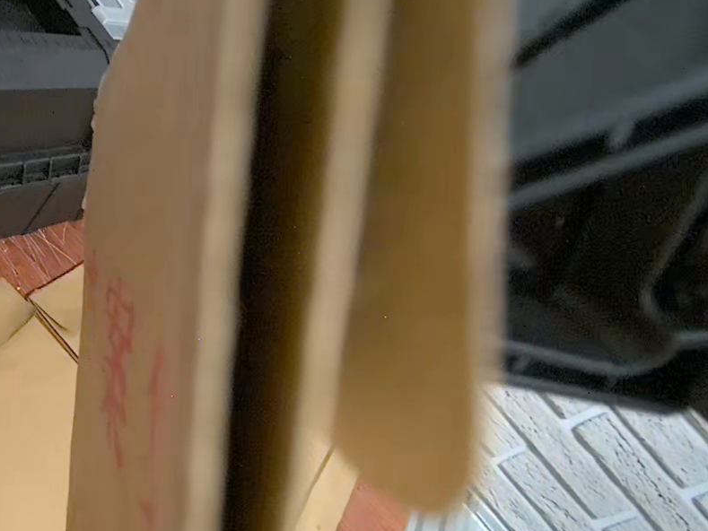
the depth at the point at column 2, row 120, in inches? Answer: 13.0 inches or so.
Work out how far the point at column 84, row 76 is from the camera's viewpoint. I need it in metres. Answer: About 0.379 metres.
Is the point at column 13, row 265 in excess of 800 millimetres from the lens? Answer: Nope.
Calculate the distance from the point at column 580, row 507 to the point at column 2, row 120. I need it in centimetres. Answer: Just about 75.0 centimetres.
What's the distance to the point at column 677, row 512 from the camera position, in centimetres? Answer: 79.0 centimetres from the camera.
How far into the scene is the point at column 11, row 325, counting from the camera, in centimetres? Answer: Looks like 40.7 centimetres.
